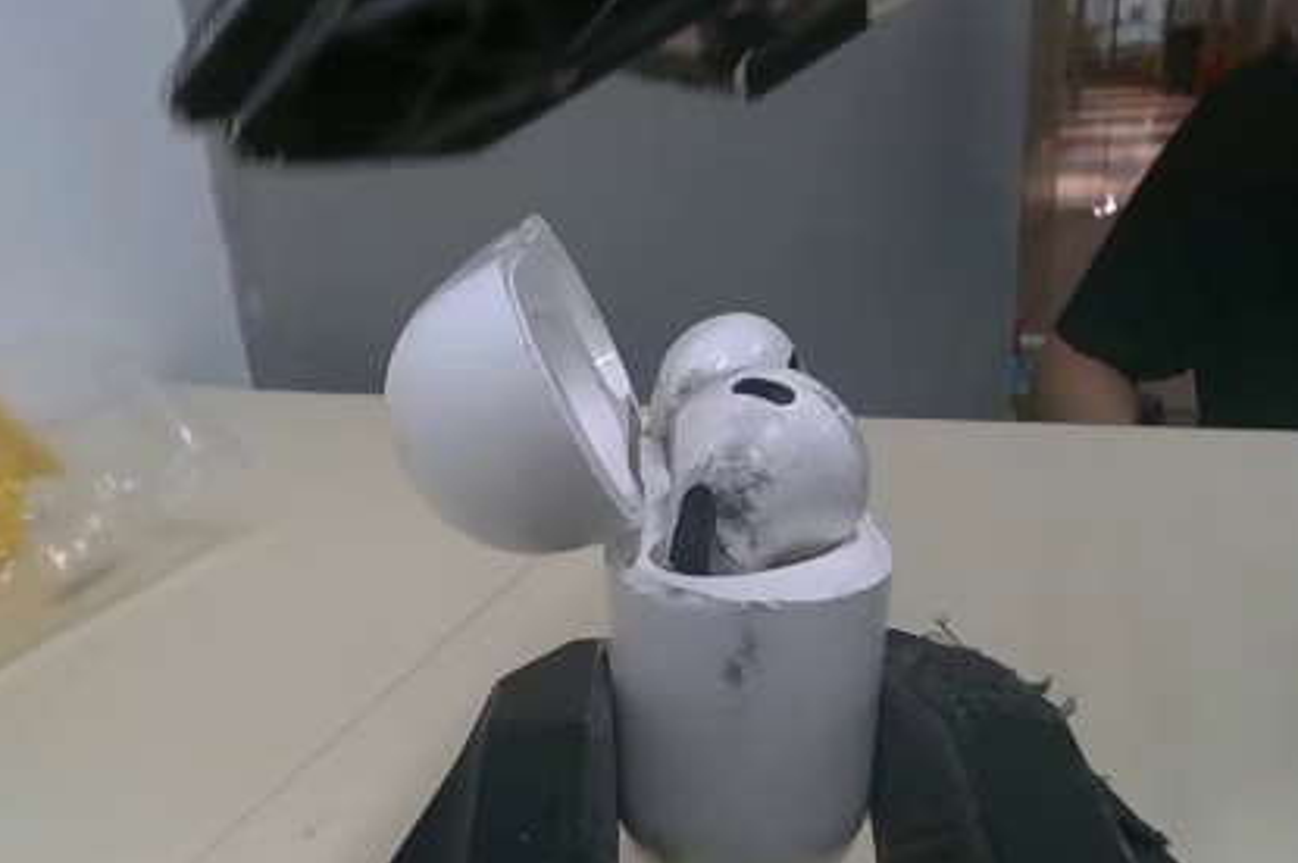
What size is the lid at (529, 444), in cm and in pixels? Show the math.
Real size ~ 2.1 cm
Endpoints: (449, 283), (581, 546)
Size in the image = sqrt((581 - 449)**2 + (546 - 283)**2) = 294 px
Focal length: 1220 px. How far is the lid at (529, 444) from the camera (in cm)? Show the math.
Depth = focal length * real size / size in the image = 1220 * 2.1 / 294 = 8.7 cm
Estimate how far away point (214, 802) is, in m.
0.336
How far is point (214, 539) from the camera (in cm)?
51.7
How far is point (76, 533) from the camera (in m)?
0.529
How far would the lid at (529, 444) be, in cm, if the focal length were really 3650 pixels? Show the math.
Depth = focal length * real size / size in the image = 3650 * 2.1 / 294 = 26.1 cm
